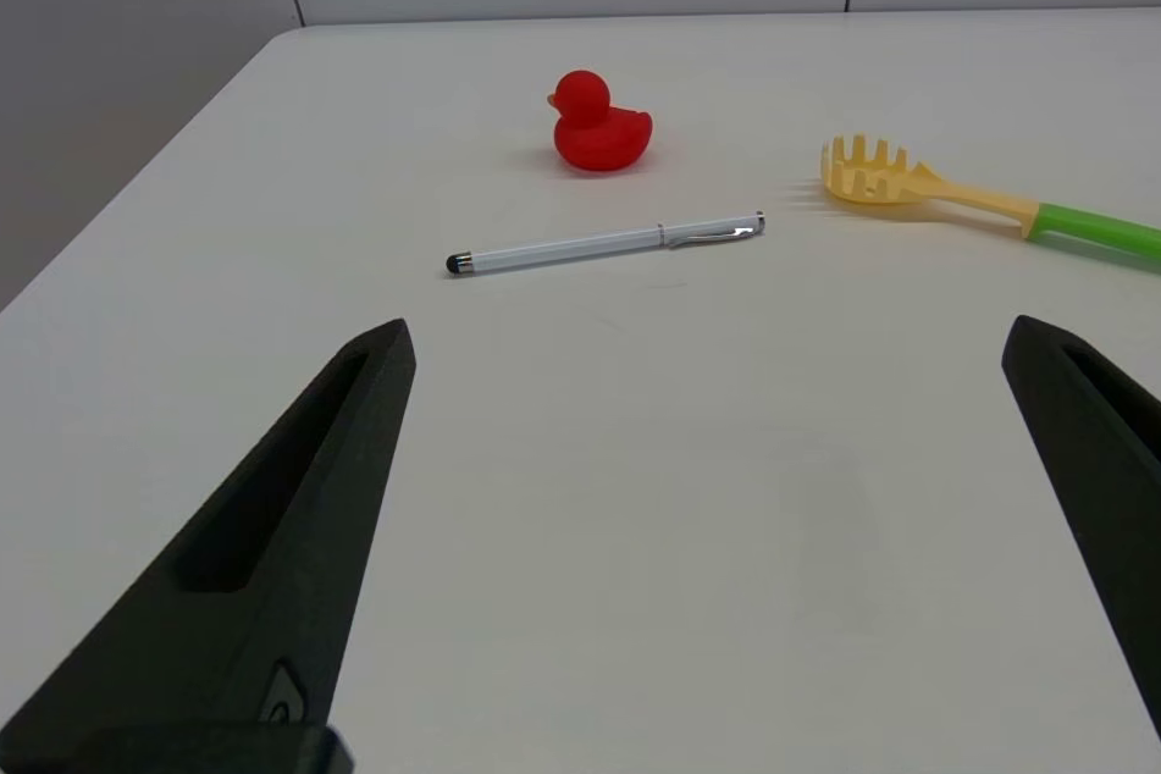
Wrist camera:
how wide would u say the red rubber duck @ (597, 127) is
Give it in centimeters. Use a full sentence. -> The real width of the red rubber duck @ (597, 127) is roughly 3.7 centimeters.
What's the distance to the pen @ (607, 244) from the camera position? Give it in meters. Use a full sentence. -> Along the camera's viewing axis, the pen @ (607, 244) is 0.343 meters out.
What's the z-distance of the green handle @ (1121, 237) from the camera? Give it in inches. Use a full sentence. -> The estimated depth of the green handle @ (1121, 237) from the camera is 12.8 inches.
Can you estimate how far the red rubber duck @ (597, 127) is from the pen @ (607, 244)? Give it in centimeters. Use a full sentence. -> The distance from the pen @ (607, 244) to the red rubber duck @ (597, 127) is 8.3 centimeters.
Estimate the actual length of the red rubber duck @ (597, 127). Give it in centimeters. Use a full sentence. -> The overall length of the red rubber duck @ (597, 127) works out to 5.2 centimeters.
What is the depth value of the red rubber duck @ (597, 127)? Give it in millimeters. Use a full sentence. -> From where the picture was taken, the red rubber duck @ (597, 127) is about 391 millimeters away.
